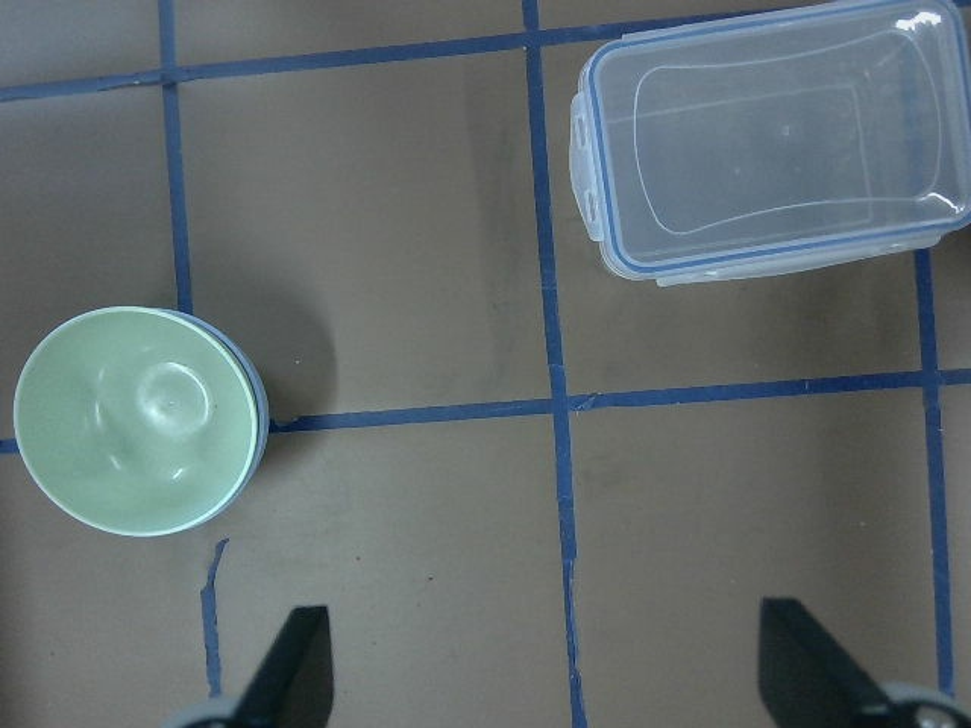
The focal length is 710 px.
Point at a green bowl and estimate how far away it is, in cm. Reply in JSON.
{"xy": [140, 405], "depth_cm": 46.3}
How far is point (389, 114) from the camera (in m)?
0.47
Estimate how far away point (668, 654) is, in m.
0.47
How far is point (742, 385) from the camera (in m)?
0.46
